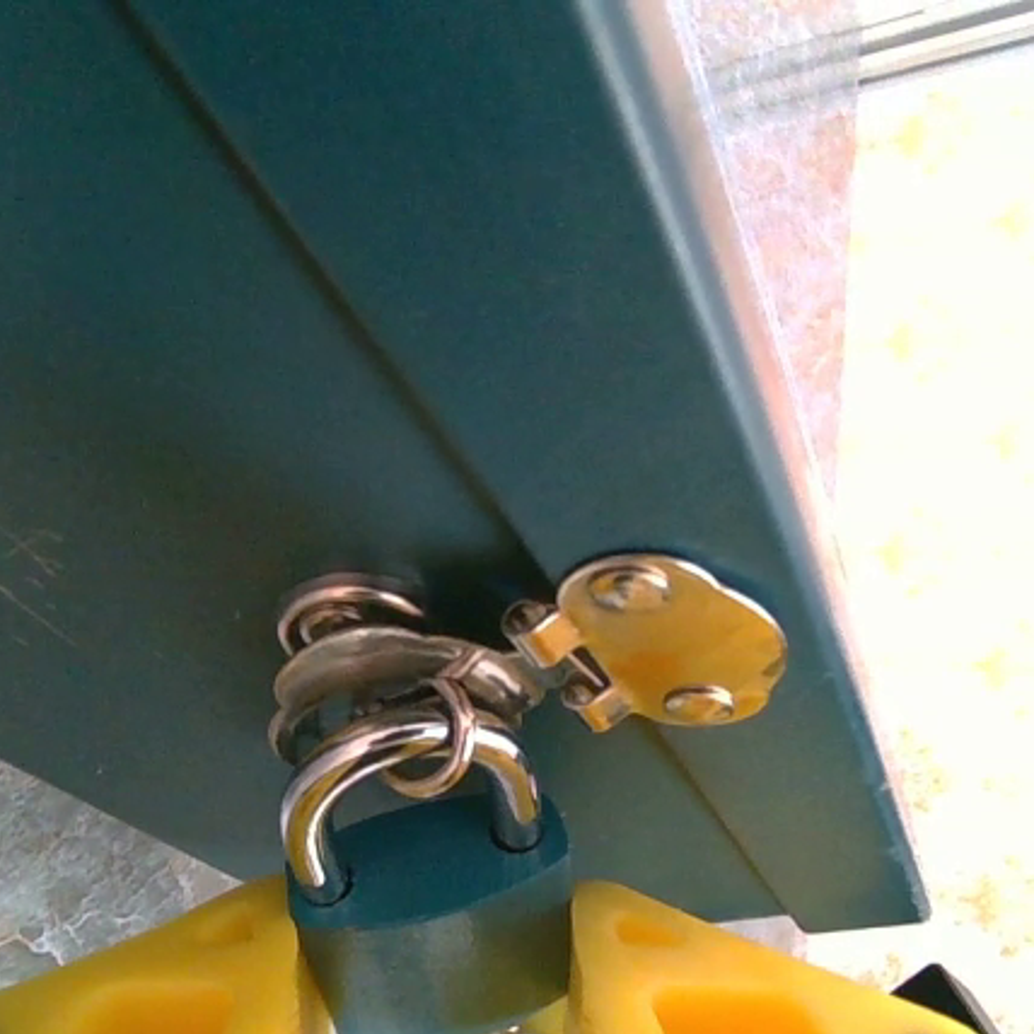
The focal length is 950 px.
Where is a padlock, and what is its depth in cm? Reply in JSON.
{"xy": [426, 907], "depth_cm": 7.7}
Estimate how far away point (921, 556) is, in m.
0.610
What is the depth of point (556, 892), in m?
0.080
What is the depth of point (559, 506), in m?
0.062
